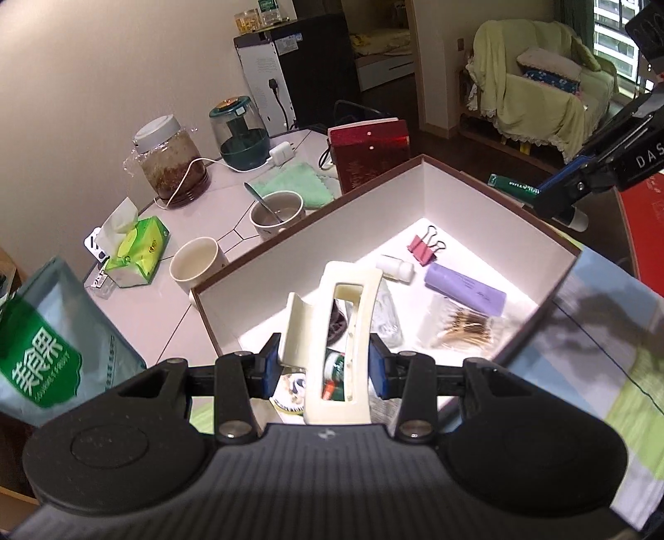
<question>How far away from the viewer does the purple tube near (465, 287) sit? No need to be exact. Reply in plain English.</question>
<answer>The z-distance from the camera to the purple tube near (465, 287) is 35 cm.</answer>
<question>How far does the small white bottle near (394, 268) lie from the point of view of this shot? No need to be exact. Reply in plain English.</question>
<answer>Along the camera's viewing axis, the small white bottle near (394, 268) is 39 cm out.</answer>
<question>Estimate how far from the lens the pink binder clip near (423, 249) is. No need to be exact. Reply in plain English.</question>
<answer>From the viewpoint of this photo, the pink binder clip near (423, 249) is 41 cm away.</answer>
<question>Could you figure out which of the point at (352, 39) and the point at (91, 365) is farther away? Reply in plain English.</question>
<answer>Given the point at (352, 39) and the point at (91, 365), the farther one from the lens is the point at (352, 39).</answer>
<question>What's the length of the vector from the purple tube near (465, 287) to the pink binder clip near (423, 249)? No need to be exact. Reply in plain English.</question>
<answer>From the purple tube near (465, 287) to the pink binder clip near (423, 249) it is 8 cm.</answer>
<question>Which is nearer to the camera, would you say: the point at (228, 325) or the point at (224, 402)? Reply in plain English.</question>
<answer>Comparing the point at (228, 325) with the point at (224, 402), the nearer to the camera is the point at (224, 402).</answer>
<question>Looking at this photo, what's the depth of the point at (476, 148)? No need to be exact. Reply in plain English.</question>
<answer>The point at (476, 148) lies at roughly 186 cm from the camera.</answer>
<question>Which one's further back, the point at (276, 58) or the point at (491, 27)? Reply in plain English.</question>
<answer>Measured from the camera, the farther of the point at (276, 58) and the point at (491, 27) is the point at (491, 27).</answer>
